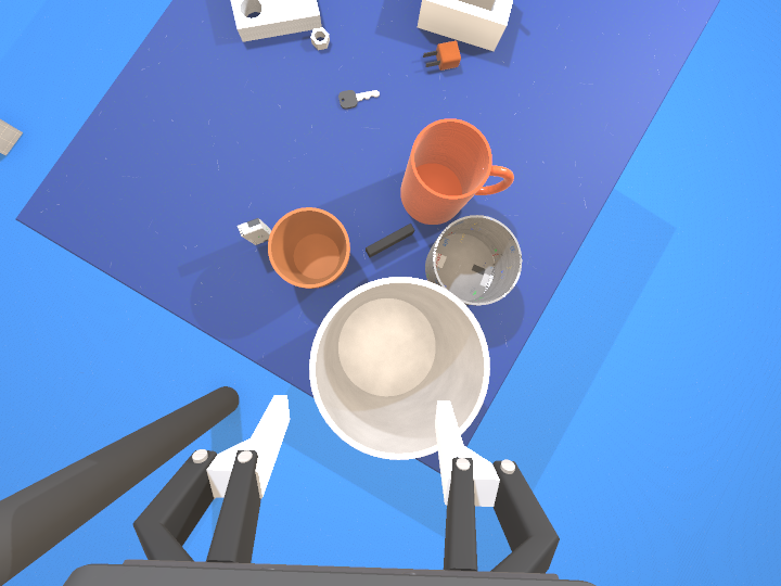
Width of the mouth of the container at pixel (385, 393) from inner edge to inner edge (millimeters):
123 millimetres
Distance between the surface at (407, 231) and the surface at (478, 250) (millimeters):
91 millimetres
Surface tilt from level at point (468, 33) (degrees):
90 degrees
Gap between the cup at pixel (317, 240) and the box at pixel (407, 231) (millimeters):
21 millimetres
